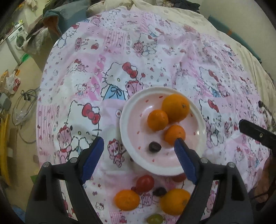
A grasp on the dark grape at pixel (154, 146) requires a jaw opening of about 22 millimetres.
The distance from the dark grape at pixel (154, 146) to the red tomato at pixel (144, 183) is 73 millimetres.
